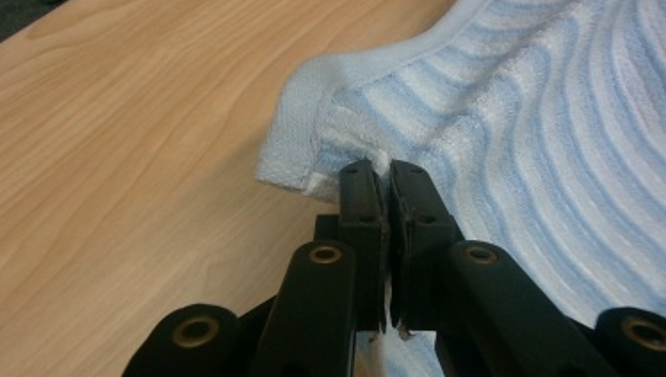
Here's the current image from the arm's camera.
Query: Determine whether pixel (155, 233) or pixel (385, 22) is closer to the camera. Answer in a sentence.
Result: From the camera's viewpoint, the closer of pixel (155, 233) and pixel (385, 22) is pixel (155, 233).
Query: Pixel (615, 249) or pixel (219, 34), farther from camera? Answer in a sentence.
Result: Of the pair pixel (615, 249) and pixel (219, 34), the one farther out is pixel (219, 34).
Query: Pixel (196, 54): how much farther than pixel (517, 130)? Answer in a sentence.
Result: The extra depth of pixel (196, 54) over pixel (517, 130) is 4.0 cm.
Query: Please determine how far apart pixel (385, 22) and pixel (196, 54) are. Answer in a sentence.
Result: The Euclidean distance from pixel (385, 22) to pixel (196, 54) measures 11.5 cm.
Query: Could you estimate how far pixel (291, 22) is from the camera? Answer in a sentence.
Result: Pixel (291, 22) lies at roughly 23.6 cm from the camera.
